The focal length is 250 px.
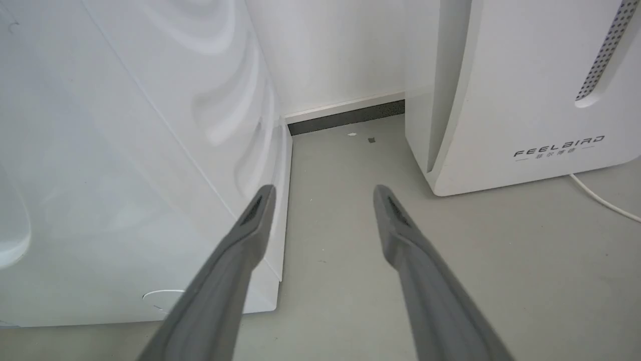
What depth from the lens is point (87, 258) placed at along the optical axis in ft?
0.823

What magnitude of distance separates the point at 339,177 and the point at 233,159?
0.315 m

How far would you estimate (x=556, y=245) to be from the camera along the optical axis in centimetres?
37.2

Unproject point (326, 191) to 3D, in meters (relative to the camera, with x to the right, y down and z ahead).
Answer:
(0.017, 0.032, 0.570)

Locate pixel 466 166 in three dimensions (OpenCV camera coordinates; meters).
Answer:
(0.247, -0.019, 0.409)

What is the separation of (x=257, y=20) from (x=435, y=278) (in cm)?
63.9

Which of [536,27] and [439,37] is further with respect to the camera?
[439,37]

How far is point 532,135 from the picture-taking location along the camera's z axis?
35.9 centimetres

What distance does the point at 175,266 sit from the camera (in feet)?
0.877

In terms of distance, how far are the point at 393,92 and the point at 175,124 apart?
586mm

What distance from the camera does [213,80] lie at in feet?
1.021

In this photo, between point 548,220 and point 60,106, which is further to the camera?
point 548,220

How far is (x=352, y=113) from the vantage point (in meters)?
0.712

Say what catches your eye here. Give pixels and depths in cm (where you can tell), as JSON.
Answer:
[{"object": "white cable", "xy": [601, 200]}, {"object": "white FEELBIRD appliance", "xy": [526, 100], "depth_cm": 31.6}]

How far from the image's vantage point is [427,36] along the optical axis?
1.121 ft

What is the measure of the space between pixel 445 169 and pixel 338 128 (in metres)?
0.388

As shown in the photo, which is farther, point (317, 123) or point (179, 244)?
point (317, 123)

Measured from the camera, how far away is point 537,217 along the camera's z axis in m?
0.411
